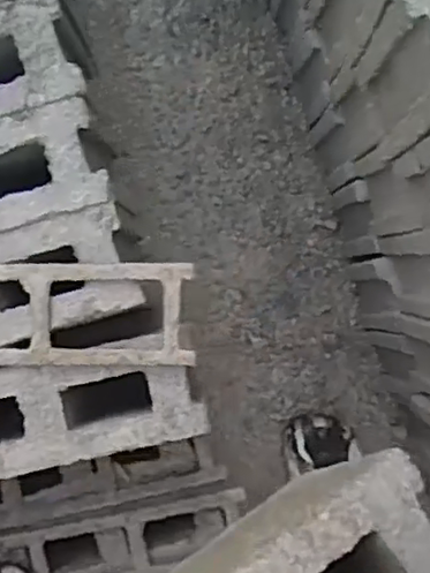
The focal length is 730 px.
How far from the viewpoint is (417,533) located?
0.43 m

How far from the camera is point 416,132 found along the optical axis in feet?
1.99

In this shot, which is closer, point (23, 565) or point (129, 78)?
point (23, 565)

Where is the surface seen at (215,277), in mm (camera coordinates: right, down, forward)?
(0, -14, 1126)

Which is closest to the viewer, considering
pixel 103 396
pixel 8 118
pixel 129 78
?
pixel 8 118

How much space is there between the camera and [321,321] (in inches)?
44.62

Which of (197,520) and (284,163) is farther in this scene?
(284,163)

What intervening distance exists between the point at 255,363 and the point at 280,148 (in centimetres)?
33.4

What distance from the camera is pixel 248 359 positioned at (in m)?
1.13

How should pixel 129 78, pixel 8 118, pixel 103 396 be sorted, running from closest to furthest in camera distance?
pixel 8 118, pixel 103 396, pixel 129 78

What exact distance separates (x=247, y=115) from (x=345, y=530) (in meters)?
0.82

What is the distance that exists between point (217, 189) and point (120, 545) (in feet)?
1.77

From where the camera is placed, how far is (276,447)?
1122 mm

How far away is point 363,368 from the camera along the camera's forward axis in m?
1.13

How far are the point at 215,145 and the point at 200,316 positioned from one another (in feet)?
0.86

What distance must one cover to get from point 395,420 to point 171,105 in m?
0.59

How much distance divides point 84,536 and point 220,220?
505 millimetres

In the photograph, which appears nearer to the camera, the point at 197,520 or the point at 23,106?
the point at 23,106

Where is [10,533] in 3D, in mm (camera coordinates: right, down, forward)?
(-238, 287, 849)

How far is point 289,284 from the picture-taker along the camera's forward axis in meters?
1.13

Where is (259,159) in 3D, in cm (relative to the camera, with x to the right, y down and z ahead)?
(6.9, -19.5, 113.2)

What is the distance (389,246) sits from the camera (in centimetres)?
88.3

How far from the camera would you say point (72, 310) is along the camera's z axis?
0.65 m
